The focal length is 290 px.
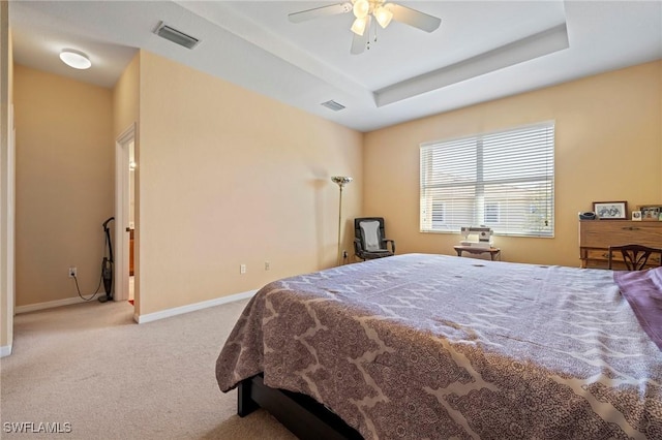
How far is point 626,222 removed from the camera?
2.76 m

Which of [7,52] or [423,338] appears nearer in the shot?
[423,338]

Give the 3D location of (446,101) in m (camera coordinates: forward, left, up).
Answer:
(3.88, -1.56, 1.60)

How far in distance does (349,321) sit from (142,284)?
2510 millimetres

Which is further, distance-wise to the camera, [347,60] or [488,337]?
[347,60]

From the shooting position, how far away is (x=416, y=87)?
12.1ft

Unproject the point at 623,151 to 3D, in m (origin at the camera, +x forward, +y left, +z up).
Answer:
(3.00, -3.06, 0.72)

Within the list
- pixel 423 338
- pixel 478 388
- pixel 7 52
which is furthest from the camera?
pixel 7 52

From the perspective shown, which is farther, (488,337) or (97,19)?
(97,19)

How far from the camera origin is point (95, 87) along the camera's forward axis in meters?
3.56

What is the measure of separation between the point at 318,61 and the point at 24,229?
372cm

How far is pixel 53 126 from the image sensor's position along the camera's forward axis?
328cm

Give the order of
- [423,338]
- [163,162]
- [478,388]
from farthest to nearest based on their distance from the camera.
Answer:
[163,162], [423,338], [478,388]

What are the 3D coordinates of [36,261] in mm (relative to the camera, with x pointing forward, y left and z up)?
(3197, 3285, -468)

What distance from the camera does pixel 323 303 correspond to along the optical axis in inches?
49.9

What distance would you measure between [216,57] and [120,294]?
9.82 feet

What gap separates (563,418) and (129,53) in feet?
13.0

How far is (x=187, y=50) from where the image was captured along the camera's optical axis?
277 cm

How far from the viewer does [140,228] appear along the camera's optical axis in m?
2.75

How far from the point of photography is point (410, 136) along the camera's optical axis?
4.73 metres

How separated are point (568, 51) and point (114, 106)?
5.03 metres

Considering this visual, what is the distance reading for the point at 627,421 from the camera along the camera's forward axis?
0.59 m

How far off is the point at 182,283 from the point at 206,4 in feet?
8.54
